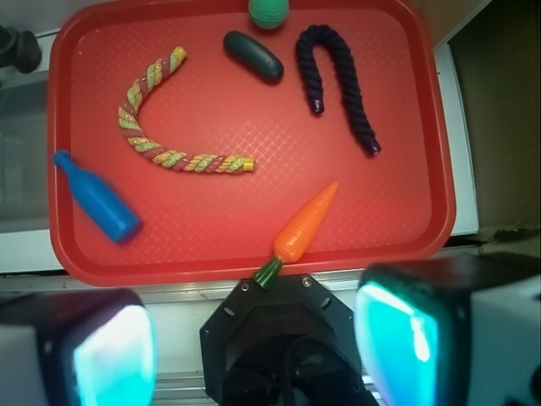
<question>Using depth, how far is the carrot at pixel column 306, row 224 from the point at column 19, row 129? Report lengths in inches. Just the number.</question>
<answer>13.6</answer>
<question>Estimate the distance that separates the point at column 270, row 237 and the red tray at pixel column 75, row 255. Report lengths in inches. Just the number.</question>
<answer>7.9</answer>
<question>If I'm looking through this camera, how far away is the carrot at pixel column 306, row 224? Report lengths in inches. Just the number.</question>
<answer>10.8</answer>
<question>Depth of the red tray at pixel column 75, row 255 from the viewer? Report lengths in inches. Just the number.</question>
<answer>10.9</answer>
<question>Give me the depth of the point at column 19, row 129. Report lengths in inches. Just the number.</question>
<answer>11.9</answer>
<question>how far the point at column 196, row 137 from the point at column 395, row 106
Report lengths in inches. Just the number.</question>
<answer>8.5</answer>
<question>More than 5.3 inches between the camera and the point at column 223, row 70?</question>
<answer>yep</answer>
